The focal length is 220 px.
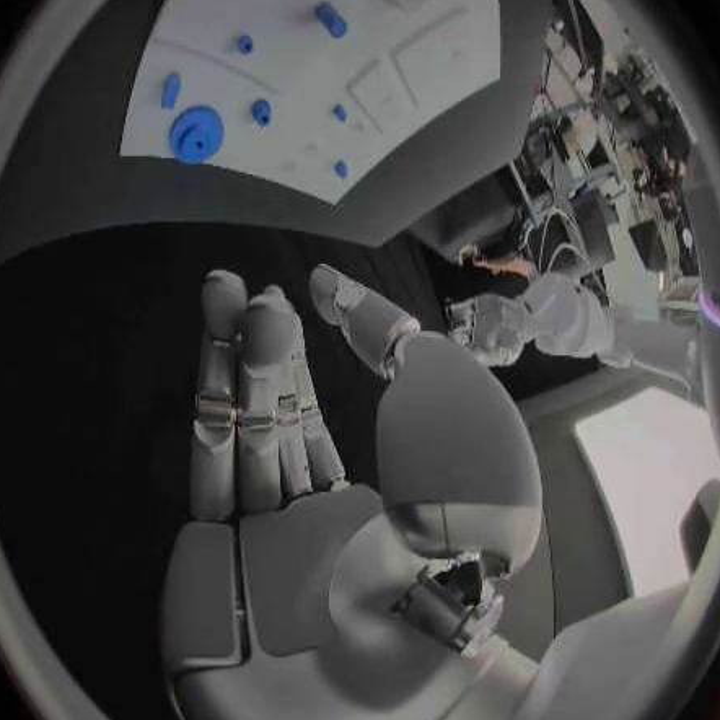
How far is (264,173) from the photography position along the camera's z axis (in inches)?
10.21

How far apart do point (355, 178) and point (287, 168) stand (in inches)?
6.19

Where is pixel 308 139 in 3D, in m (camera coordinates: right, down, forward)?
(-0.069, -0.248, 0.243)

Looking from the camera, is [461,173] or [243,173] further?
[461,173]

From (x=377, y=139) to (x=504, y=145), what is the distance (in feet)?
1.394

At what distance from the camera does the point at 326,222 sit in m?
0.501

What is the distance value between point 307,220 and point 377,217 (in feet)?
0.807

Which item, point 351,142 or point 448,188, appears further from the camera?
point 448,188

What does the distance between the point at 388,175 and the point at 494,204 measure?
4.043 feet

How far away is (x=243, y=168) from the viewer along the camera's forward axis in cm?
22.9

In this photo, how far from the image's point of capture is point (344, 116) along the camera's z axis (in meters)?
0.215

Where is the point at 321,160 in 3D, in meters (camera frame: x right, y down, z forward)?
(-0.059, -0.257, 0.295)

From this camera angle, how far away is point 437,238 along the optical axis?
145.7 centimetres

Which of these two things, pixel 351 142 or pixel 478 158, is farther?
pixel 478 158

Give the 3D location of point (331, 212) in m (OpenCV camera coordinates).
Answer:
(-0.065, -0.279, 0.472)

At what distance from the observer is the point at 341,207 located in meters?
0.471

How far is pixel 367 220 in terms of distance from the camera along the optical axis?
601 mm

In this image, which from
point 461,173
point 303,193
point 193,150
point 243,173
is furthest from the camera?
point 461,173

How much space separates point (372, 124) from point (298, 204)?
0.188 meters

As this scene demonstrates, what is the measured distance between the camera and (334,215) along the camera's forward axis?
49.4 cm

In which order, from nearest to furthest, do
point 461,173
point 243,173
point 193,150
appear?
1. point 193,150
2. point 243,173
3. point 461,173

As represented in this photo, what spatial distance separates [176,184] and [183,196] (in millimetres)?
23

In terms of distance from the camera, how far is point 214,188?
23.1 centimetres
